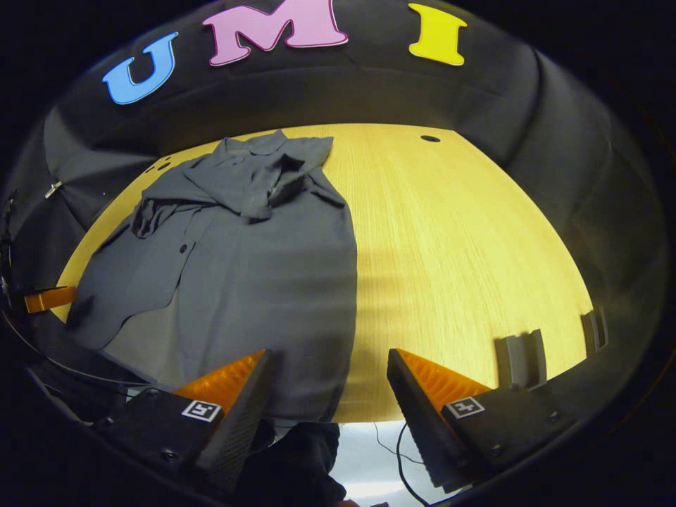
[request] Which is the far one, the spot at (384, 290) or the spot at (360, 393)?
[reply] the spot at (384, 290)
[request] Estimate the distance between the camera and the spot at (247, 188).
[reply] about 296mm
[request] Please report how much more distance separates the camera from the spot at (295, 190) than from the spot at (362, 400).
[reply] about 178mm
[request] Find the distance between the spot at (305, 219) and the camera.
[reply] about 284mm
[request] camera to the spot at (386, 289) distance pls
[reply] about 212mm
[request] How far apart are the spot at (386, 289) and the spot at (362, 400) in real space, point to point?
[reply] about 118mm
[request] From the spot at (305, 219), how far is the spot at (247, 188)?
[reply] about 106mm
